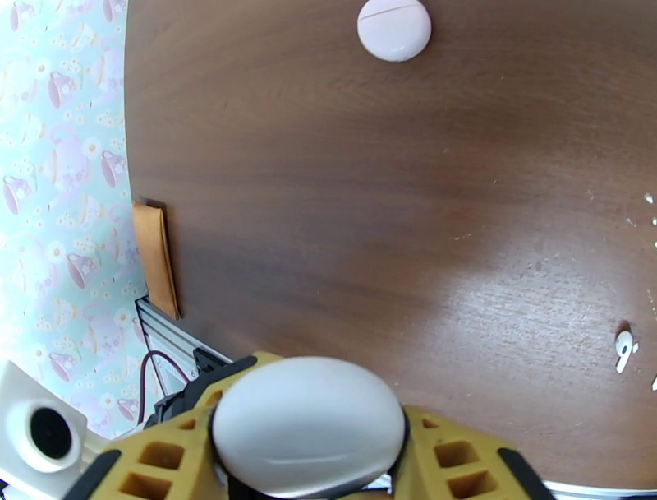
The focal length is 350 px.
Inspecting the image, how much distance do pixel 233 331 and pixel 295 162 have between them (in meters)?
0.225

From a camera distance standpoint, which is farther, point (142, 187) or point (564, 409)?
point (142, 187)

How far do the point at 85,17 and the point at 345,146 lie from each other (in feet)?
1.901

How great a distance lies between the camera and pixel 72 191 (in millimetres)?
471

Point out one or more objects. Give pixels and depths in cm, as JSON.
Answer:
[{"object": "round charging case", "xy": [308, 412], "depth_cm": 6.4}]

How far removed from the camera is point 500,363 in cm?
21.0

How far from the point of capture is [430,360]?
246 mm

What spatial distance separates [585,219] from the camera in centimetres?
15.2

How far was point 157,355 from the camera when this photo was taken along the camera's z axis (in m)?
0.604

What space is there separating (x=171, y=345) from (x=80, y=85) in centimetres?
49.2

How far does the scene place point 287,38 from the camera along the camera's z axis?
9.57 inches

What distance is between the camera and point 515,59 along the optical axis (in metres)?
0.150

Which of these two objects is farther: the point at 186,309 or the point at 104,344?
the point at 104,344

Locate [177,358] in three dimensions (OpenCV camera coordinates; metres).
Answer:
(-0.239, 0.185, 0.551)

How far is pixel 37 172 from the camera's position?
411mm

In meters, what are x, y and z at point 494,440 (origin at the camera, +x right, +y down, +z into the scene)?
(0.042, 0.044, 0.063)

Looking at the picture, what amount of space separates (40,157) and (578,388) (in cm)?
73.0
